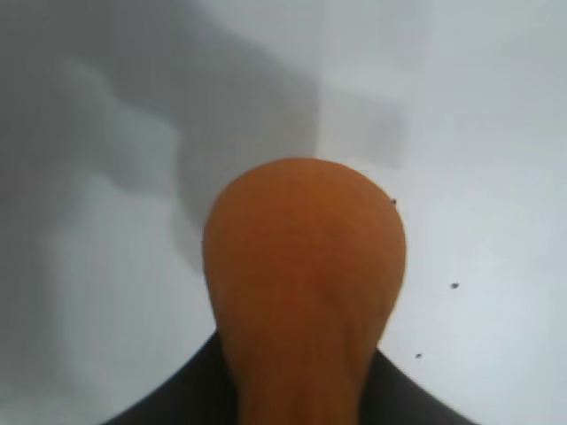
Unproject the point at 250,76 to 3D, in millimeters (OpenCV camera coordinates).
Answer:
(-11, -37, 133)

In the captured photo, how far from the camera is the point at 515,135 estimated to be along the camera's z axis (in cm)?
13.1

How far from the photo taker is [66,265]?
0.522 ft

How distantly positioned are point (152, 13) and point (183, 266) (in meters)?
0.08

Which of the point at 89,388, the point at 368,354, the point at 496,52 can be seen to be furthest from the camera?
the point at 89,388

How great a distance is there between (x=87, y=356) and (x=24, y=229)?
5.2cm

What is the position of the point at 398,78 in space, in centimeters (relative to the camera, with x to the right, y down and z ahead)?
(3.2, -3.5, 12.9)

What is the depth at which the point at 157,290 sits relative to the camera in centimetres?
15.9

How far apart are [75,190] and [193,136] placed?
4.5 centimetres

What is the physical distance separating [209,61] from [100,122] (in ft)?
0.13

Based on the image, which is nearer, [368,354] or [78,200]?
[368,354]

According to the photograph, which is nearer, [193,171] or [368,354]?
[368,354]

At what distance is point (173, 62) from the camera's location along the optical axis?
13.3cm

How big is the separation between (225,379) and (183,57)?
0.09 metres

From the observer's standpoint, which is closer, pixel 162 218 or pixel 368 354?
pixel 368 354

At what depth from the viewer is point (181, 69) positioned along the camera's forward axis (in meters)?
0.13

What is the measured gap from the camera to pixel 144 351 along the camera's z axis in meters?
0.17

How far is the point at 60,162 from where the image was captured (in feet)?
0.48

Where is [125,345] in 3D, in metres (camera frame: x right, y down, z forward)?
(-0.059, 0.052, 0.167)

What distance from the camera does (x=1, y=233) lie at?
0.16m

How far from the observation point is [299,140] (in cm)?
13.8

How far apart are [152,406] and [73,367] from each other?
0.13m

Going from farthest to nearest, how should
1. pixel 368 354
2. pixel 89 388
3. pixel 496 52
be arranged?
pixel 89 388 → pixel 496 52 → pixel 368 354
